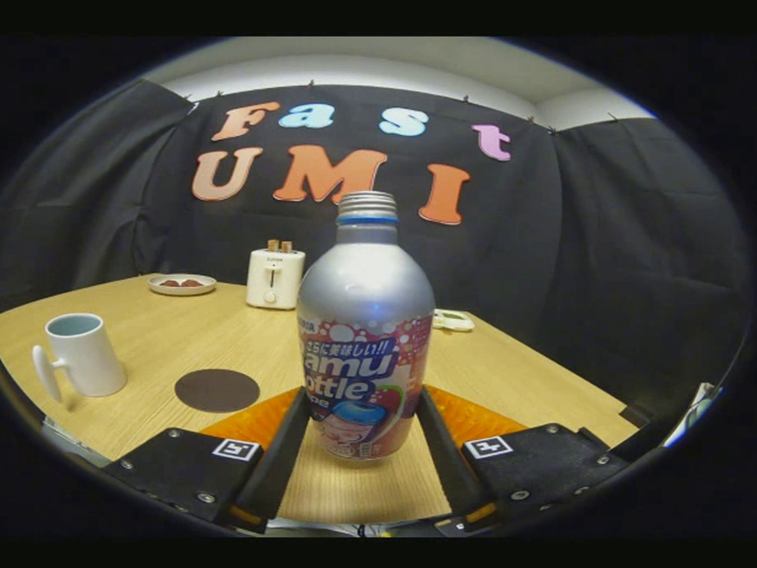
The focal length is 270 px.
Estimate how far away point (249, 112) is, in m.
0.764
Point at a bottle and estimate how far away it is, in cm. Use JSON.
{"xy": [364, 298], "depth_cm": 10.2}
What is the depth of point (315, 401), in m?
0.124
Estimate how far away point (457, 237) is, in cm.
87.8
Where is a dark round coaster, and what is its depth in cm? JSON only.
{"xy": [214, 390], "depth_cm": 25.5}
